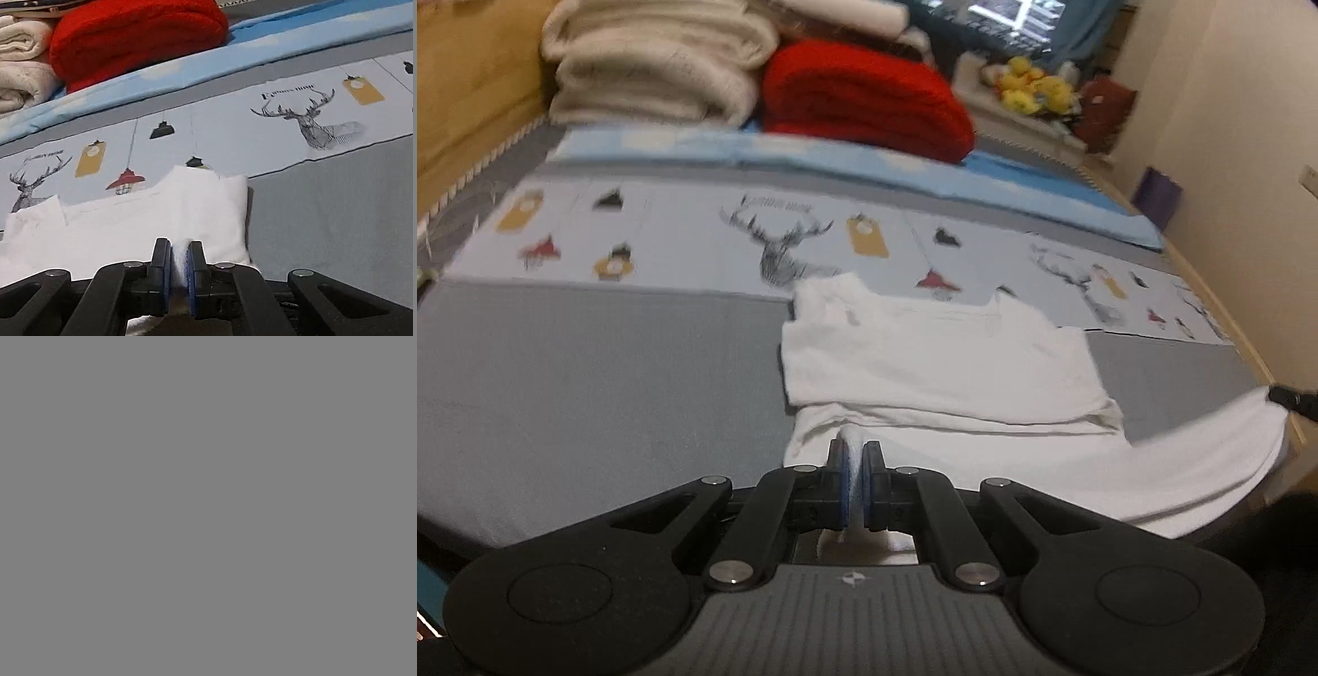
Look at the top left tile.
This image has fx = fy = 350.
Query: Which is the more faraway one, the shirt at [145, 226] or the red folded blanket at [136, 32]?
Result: the red folded blanket
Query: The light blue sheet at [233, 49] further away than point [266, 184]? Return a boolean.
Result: true
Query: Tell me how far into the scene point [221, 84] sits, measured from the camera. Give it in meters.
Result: 0.88 meters
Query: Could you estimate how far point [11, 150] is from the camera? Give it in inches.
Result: 36 inches
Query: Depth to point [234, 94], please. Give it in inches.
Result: 32 inches
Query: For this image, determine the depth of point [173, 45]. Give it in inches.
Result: 41 inches
